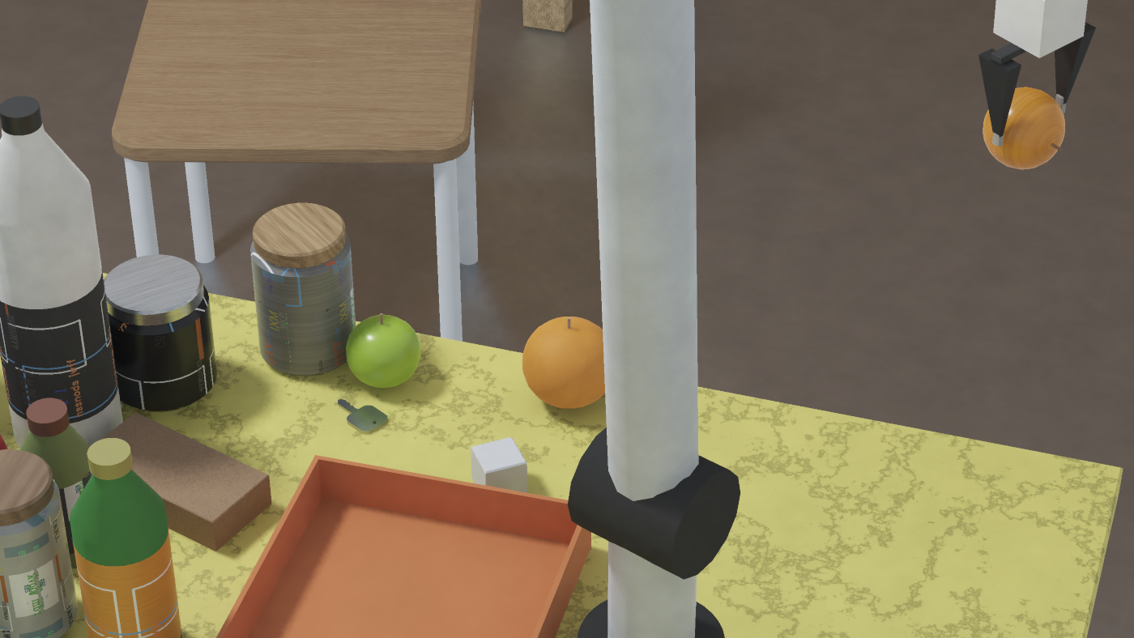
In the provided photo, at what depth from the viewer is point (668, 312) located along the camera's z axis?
5.483 ft

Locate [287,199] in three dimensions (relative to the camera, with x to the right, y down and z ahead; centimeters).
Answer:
(-41.6, -17.8, 390.2)

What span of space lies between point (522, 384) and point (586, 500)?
1.294ft

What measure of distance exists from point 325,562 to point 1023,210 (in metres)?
2.08

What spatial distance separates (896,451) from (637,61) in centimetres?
66.4

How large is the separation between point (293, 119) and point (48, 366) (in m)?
1.22

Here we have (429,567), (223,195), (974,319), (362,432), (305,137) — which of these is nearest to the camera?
(429,567)

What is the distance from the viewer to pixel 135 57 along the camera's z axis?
3348mm

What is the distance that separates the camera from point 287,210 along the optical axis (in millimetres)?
2165

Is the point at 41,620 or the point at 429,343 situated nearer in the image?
the point at 41,620

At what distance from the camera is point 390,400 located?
2.17 metres

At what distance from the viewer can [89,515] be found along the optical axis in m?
1.83

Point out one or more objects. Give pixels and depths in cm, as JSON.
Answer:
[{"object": "key", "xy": [364, 417], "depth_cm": 214.7}, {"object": "block", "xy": [499, 465], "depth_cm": 204.9}]

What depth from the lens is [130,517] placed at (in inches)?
72.11

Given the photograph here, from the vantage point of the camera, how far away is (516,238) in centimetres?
382.1

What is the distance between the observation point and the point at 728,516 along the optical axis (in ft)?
5.97

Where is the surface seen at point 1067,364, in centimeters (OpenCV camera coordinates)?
(68.2, 6.2, 358.0)

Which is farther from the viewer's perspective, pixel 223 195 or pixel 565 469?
pixel 223 195
